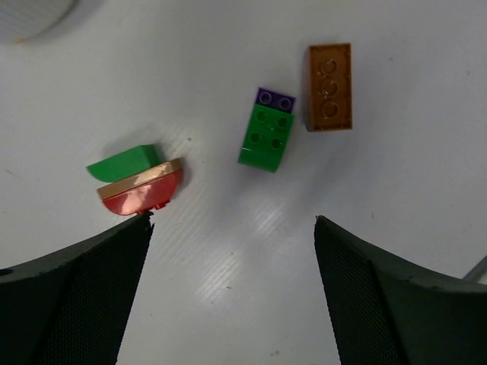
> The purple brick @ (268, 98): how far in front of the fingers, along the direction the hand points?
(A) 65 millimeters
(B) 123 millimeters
B
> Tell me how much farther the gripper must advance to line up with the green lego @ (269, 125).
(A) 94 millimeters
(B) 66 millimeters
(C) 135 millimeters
A
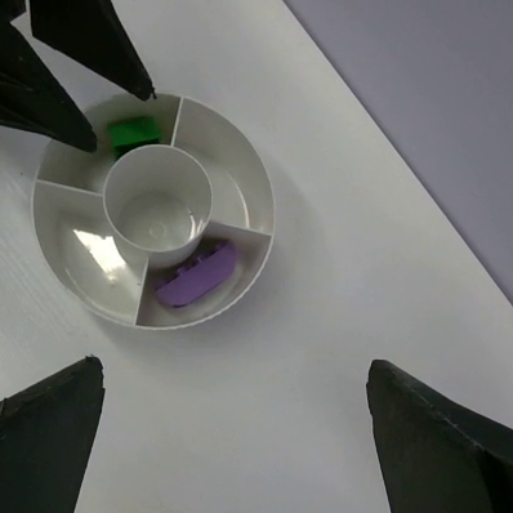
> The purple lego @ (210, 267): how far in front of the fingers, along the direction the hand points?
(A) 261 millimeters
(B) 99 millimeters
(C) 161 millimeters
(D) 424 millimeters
C
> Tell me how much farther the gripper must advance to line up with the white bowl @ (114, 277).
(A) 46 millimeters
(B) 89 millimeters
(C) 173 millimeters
C
